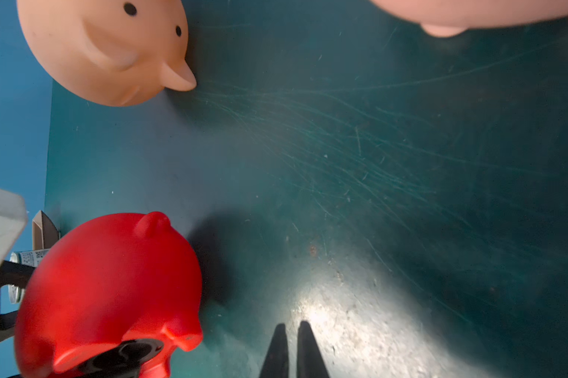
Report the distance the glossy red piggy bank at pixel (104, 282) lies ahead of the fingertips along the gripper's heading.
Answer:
4.9cm.
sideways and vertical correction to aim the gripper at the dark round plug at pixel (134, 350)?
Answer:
Left 10.0cm / down 6.8cm.
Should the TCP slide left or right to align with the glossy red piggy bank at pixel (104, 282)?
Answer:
Left.
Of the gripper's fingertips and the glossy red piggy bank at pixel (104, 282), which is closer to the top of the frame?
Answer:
The glossy red piggy bank at pixel (104, 282).
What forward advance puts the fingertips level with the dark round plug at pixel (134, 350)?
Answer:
4.4cm.
